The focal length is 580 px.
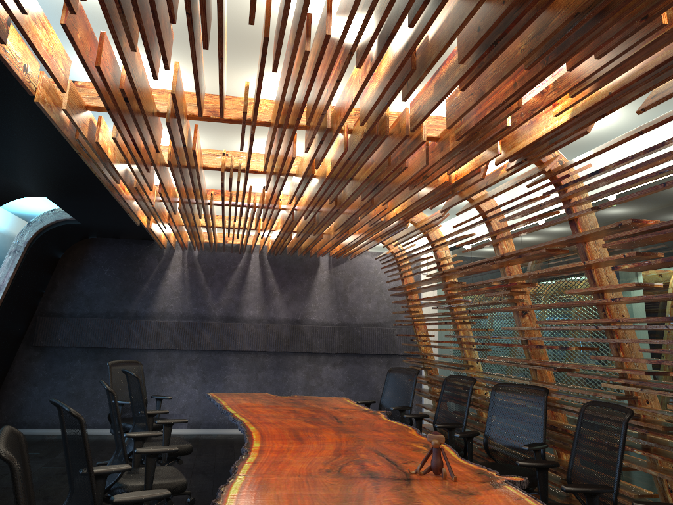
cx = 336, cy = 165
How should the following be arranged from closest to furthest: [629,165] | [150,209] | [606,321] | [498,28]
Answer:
1. [498,28]
2. [606,321]
3. [629,165]
4. [150,209]

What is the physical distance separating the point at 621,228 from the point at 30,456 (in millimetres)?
7505

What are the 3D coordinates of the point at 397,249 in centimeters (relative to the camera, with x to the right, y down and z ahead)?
(96, 130, 900)

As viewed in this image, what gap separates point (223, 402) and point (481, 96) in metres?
5.10

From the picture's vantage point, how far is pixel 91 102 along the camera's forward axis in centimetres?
403

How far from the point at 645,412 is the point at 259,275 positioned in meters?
7.15

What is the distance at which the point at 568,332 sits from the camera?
642cm

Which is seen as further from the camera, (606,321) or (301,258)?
(301,258)

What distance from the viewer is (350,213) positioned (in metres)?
6.64

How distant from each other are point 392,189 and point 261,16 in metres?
2.31

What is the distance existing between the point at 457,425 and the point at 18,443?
432 cm

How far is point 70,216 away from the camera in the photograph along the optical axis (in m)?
8.24

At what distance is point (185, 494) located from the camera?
5.50 metres

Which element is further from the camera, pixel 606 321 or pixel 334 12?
pixel 606 321

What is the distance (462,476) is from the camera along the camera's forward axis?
135 inches

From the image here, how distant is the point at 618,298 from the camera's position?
3.90m

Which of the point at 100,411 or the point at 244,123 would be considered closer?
the point at 244,123

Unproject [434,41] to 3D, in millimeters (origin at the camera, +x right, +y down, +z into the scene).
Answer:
(481, -615, 2840)

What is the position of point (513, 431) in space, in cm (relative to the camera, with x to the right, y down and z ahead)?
(153, 229, 498)

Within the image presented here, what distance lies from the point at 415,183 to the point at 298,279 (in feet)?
18.1

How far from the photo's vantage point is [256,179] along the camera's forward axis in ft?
25.2

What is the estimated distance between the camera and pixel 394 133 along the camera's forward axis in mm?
4218

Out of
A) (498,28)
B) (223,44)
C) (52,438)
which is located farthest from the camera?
(52,438)
